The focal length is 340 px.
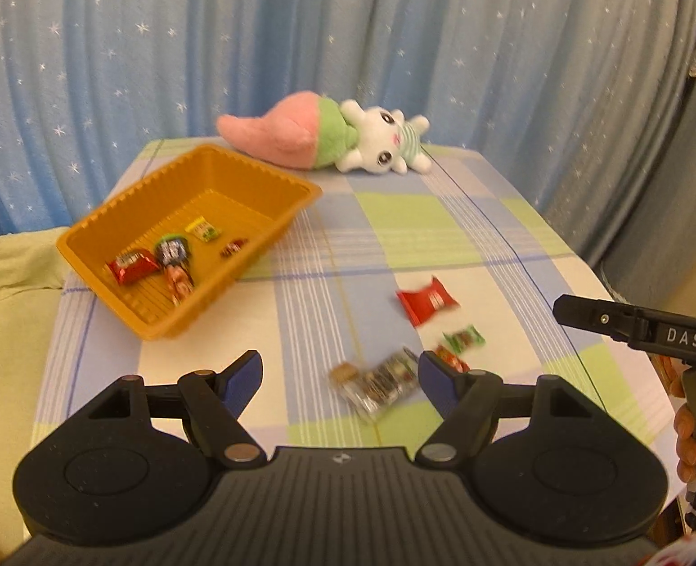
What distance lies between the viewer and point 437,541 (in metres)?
0.04

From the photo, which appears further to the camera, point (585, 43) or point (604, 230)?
point (604, 230)

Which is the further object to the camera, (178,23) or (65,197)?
(65,197)

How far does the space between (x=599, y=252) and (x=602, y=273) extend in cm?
10.4

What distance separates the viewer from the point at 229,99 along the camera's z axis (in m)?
0.63

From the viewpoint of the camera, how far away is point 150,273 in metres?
0.34

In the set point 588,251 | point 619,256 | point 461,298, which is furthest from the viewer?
point 588,251

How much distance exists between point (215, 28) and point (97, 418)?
0.73 meters

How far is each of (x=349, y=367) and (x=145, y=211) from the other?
0.33 m

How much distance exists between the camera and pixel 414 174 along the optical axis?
0.61m

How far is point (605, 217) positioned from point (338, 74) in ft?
4.00

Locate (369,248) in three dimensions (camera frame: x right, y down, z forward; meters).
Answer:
(0.028, -0.046, 0.441)

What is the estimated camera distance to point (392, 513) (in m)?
0.04

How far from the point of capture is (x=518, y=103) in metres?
0.79

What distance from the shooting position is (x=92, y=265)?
0.32m

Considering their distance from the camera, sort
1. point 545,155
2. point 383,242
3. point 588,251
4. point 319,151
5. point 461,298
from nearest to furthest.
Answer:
1. point 461,298
2. point 383,242
3. point 319,151
4. point 545,155
5. point 588,251

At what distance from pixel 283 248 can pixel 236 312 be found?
0.368 feet

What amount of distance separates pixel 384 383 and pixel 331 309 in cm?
11.0

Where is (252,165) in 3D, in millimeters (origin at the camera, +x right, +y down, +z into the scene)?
(-128, -158, 419)

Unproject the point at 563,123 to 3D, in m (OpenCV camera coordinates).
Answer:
(0.636, -0.463, 0.754)

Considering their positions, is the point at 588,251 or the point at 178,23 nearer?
the point at 178,23

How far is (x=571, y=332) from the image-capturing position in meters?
0.39

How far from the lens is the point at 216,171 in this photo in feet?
1.47
